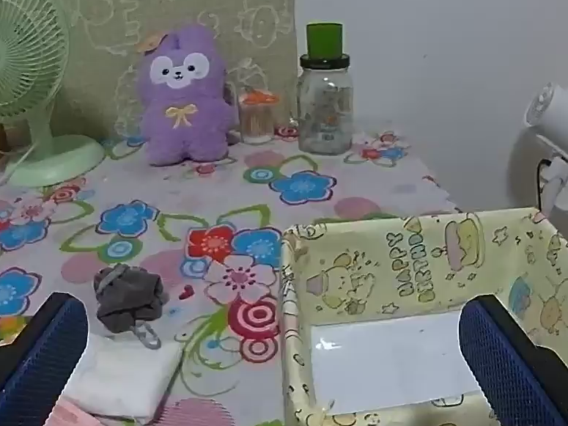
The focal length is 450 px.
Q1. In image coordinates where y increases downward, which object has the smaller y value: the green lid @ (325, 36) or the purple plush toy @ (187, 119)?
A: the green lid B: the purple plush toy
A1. A

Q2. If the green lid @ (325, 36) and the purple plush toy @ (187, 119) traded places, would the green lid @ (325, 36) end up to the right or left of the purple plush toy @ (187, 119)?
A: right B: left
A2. B

